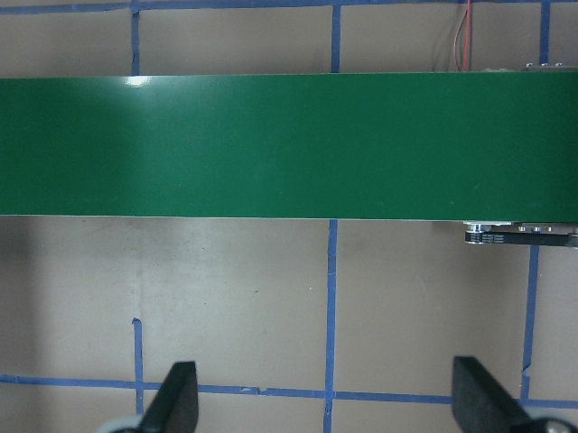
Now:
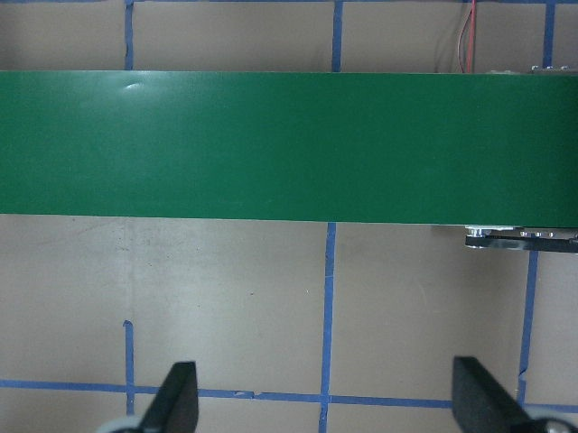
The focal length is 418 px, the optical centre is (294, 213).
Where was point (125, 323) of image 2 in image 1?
[134, 321]
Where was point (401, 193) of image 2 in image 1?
[399, 190]
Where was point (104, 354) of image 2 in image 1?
[114, 351]
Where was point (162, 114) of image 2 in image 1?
[166, 117]
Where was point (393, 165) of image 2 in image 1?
[391, 163]
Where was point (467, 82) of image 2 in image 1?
[462, 80]
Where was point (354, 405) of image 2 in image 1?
[358, 401]
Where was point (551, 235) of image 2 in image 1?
[549, 230]
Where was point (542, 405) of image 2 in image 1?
[546, 401]
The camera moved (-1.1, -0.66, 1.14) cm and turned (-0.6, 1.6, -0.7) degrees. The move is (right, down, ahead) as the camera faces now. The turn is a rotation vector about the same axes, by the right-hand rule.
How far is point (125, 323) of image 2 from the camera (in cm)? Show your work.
Same point in image 1: (134, 321)
Lens distortion: small
Without the rotation = (134, 321) rotated by (0.6, -1.6, 0.7) degrees = (120, 315)
Disparity in y = 315 - 323 = -8 px, too small to triangulate
Depth: about 52.0 cm
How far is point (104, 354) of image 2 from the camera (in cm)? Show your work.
Same point in image 1: (114, 351)
Lens distortion: small
Without the rotation = (114, 351) rotated by (0.6, -1.6, 0.7) degrees = (99, 346)
Disparity in y = 346 - 354 = -8 px, too small to triangulate
Depth: about 52.5 cm
